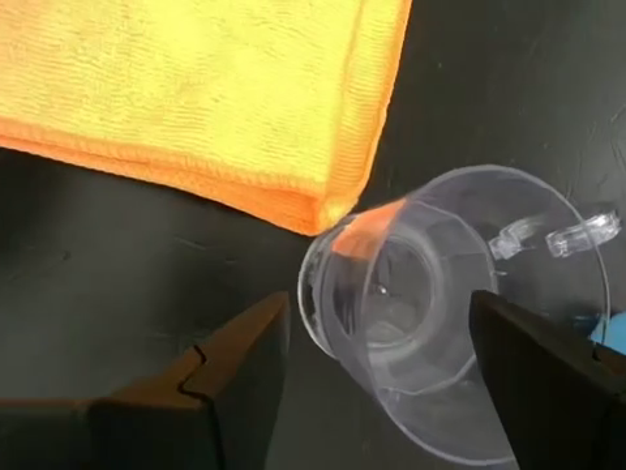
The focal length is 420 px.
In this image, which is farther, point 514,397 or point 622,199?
point 622,199

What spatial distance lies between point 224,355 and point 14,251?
12.2 centimetres

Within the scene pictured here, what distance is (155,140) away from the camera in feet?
0.522

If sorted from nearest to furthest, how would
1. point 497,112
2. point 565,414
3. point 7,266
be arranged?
point 565,414 → point 7,266 → point 497,112

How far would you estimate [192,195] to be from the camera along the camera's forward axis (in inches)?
6.63

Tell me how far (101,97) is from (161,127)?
0.074ft

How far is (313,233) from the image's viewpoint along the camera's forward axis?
0.567 ft

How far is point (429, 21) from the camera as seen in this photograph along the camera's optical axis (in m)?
0.199

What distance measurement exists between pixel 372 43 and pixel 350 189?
64 mm

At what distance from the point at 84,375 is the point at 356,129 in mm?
138

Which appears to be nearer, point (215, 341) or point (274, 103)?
point (215, 341)

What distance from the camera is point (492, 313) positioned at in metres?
0.089

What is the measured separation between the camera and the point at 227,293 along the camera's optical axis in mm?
169

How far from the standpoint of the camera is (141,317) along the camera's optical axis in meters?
0.162

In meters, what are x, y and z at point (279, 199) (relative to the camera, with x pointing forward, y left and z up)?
(0.167, 0.013, 0.014)

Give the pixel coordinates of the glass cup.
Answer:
(446, 320)

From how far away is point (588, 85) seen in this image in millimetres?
221

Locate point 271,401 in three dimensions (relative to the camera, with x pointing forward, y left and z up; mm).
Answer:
(89, 9, -35)
